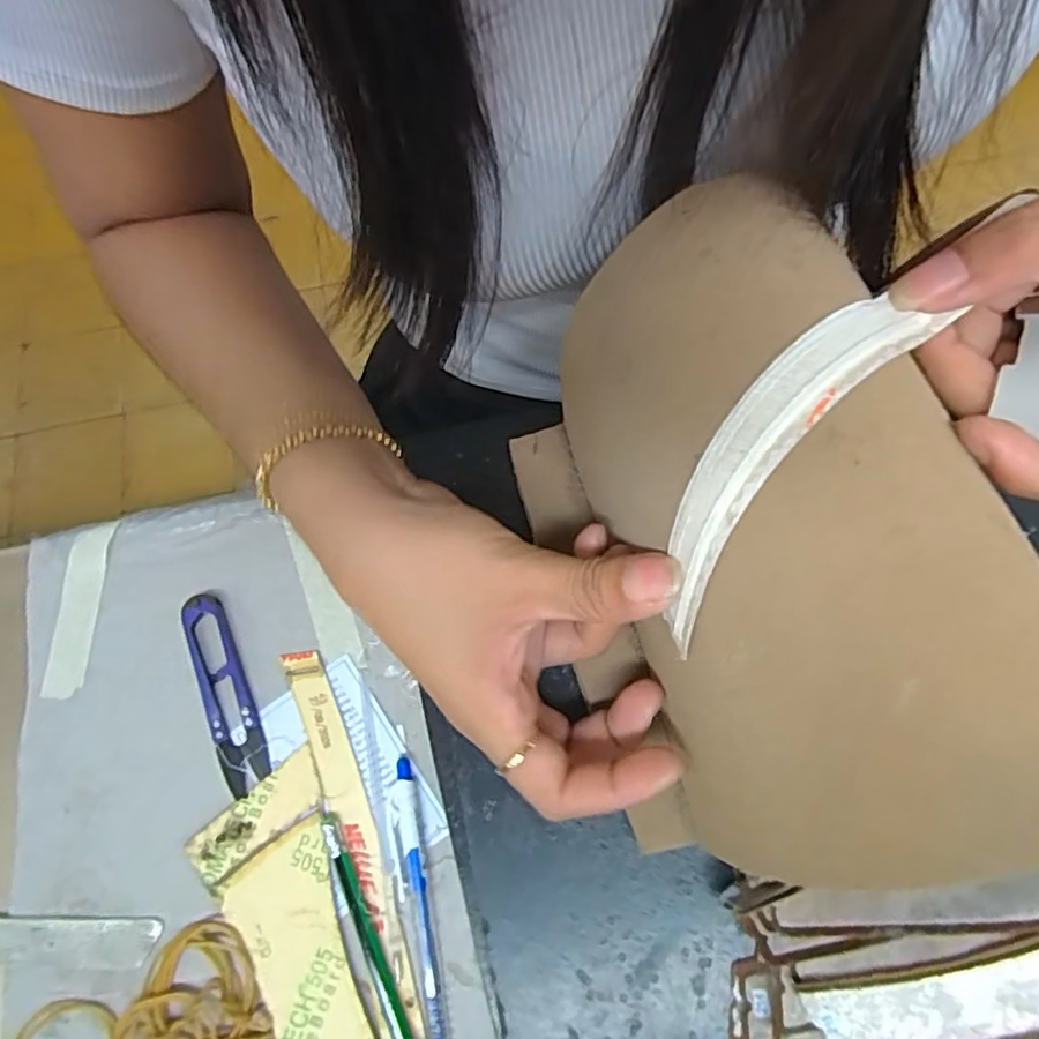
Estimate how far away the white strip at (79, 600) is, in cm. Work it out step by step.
Endpoints: (96, 525), (58, 699)
Real span: about 8.9 cm
Span in pixels = sqrt((96 - 58)^2 + (699 - 525)^2) = 178 px
Focal length: about 660 px
Distance = focal length * real span / span in pixels = 660 * 8.9 / 178 = 33.0 cm
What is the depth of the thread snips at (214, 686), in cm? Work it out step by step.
Endpoints: (197, 593), (253, 787)
Real span: about 9.6 cm
Span in pixels = sqrt((253 - 197)^2 + (787 - 593)^2) = 202 px
Distance = focal length * real span / span in pixels = 660 * 9.6 / 202 = 31.4 cm
